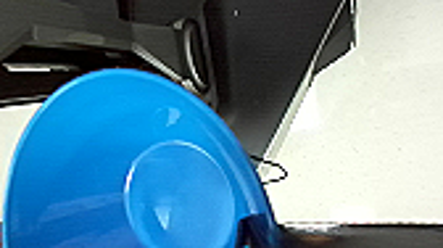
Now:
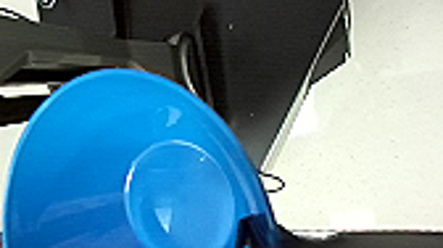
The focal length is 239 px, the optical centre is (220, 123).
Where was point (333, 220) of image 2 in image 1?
[333, 213]
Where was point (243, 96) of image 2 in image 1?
[247, 84]
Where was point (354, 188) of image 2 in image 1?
[356, 180]
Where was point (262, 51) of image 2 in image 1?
[266, 38]
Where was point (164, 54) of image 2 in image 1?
[168, 37]
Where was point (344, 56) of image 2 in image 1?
[349, 45]
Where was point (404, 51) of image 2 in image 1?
[410, 42]
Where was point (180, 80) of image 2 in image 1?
[183, 66]
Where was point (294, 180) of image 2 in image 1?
[296, 172]
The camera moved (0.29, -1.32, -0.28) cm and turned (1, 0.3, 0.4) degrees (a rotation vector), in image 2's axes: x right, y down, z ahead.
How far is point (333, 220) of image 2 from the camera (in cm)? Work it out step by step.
In image 1: (333, 213)
Lens distortion: small
With the camera's turn undone = (333, 213) rotated by (-1, -0.3, -0.4) degrees = (333, 217)
Shift in y = 217 - 220 = -3 px, too small to triangulate
Depth ≈ 71.6 cm
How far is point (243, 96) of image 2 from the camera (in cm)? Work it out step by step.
In image 1: (247, 84)
Lens distortion: small
With the camera's turn undone = (247, 84) rotated by (-1, -0.3, -0.4) degrees = (245, 88)
Shift in y = 88 - 96 = -8 px, too small to triangulate
Depth ≈ 40.2 cm
